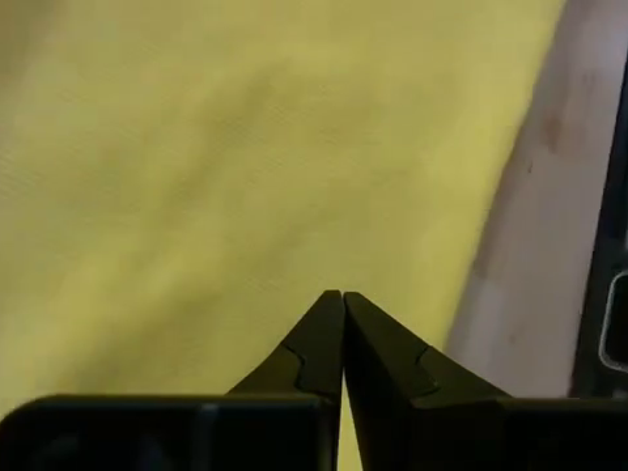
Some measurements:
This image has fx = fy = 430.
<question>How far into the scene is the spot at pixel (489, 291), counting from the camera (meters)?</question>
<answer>~0.180 metres</answer>
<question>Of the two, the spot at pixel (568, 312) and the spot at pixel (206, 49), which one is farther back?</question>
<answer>the spot at pixel (568, 312)</answer>
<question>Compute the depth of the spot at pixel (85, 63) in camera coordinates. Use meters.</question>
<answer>~0.123 metres</answer>
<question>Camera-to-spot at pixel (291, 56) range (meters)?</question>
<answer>~0.149 metres</answer>
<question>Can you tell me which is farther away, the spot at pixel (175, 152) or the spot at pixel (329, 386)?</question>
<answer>the spot at pixel (175, 152)</answer>
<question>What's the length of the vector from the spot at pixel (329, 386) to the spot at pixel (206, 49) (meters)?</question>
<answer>~0.119 metres</answer>
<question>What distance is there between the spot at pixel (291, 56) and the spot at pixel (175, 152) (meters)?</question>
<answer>~0.054 metres</answer>
